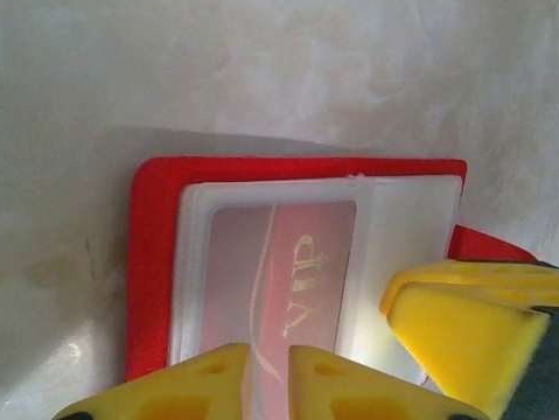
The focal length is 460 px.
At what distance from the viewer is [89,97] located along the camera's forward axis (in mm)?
88

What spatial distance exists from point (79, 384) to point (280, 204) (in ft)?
0.205

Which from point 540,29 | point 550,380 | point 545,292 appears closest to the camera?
point 550,380

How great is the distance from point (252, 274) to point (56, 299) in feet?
0.152

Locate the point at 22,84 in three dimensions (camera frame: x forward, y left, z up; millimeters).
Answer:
(79, 46, 22)

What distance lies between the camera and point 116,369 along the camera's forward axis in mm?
106

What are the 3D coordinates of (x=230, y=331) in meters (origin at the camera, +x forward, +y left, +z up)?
(0.117, 0.012, -0.031)

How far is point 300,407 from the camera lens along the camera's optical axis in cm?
7.0

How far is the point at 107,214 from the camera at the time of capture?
9.6cm

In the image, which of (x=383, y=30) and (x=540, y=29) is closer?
(x=383, y=30)

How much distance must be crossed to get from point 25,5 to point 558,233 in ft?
1.198

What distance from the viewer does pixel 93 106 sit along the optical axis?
0.089m

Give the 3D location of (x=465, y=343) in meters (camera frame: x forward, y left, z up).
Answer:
(0.121, -0.048, -0.035)

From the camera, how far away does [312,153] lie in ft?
0.447

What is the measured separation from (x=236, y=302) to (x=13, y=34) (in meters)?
0.075

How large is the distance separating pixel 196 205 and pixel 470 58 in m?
0.147

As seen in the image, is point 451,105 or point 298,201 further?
point 451,105

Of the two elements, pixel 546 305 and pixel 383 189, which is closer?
pixel 546 305

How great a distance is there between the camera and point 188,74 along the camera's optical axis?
0.335 feet

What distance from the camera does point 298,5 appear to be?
0.393 feet

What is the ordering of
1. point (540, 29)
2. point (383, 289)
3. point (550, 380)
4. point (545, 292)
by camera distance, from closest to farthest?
point (550, 380), point (545, 292), point (383, 289), point (540, 29)

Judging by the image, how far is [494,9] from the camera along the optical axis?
0.645 ft
